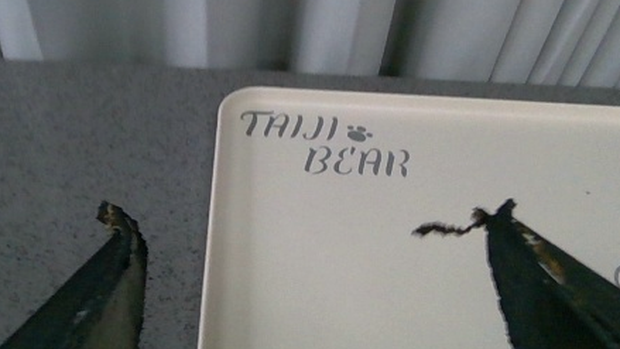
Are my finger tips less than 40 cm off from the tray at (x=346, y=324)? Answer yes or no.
Yes
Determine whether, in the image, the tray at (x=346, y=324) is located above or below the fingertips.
Below
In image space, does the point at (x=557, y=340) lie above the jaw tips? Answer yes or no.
No
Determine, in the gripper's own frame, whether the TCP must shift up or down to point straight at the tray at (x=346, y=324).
Down
